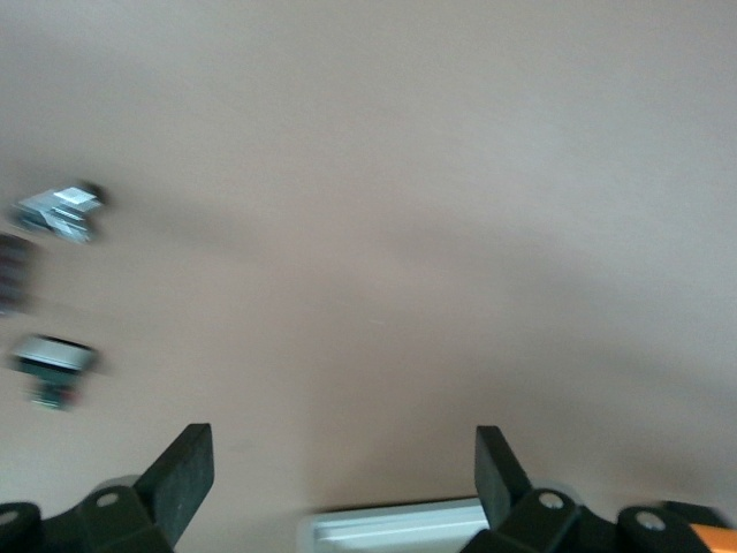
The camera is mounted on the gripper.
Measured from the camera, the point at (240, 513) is 46.3 cm away.
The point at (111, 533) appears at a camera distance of 9.0 cm.
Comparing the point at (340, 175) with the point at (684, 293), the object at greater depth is the point at (684, 293).
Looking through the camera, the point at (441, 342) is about 42.0 cm away.
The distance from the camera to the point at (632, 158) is 37.8 cm.
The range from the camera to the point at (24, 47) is 30.9 cm.
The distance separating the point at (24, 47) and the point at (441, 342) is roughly 39.3 cm.
